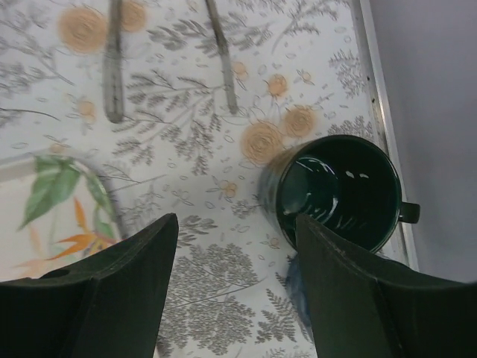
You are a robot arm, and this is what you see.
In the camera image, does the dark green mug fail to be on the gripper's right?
No
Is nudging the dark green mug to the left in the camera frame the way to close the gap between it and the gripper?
Yes
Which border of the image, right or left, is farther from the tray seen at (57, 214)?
Right
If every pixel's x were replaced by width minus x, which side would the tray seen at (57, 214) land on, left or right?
Right
